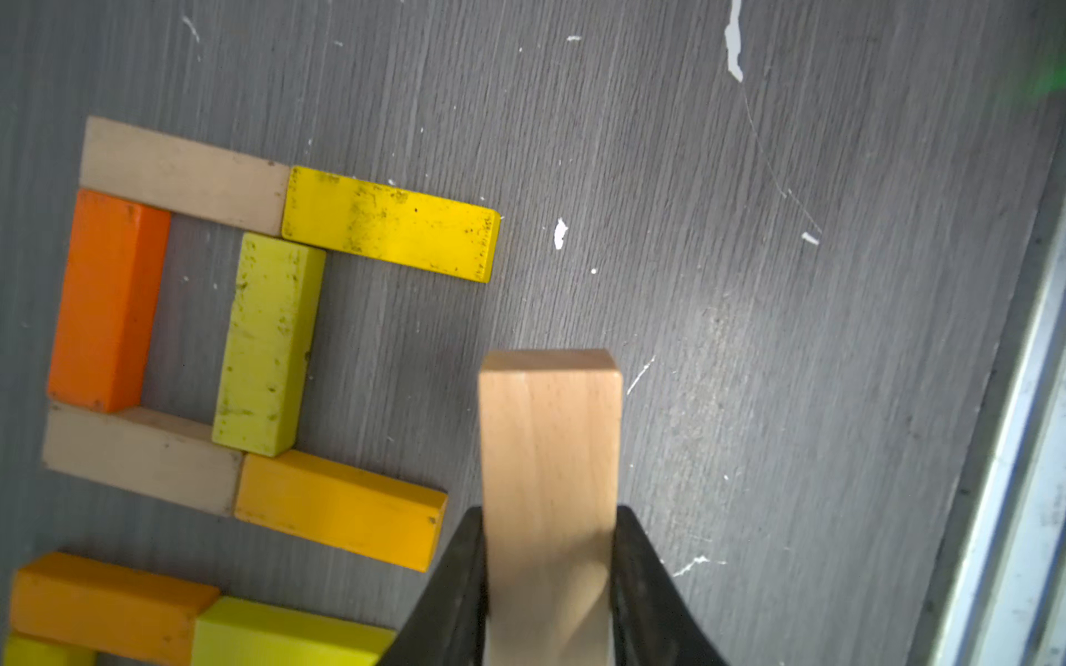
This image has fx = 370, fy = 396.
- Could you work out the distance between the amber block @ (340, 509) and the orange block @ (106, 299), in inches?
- 5.3 in
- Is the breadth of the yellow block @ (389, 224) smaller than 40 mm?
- yes
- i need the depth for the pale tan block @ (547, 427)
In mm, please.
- 74 mm
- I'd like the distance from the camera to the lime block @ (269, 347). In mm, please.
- 162 mm
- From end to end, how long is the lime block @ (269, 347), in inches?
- 3.5 in
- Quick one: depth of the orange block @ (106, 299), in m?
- 0.163 m
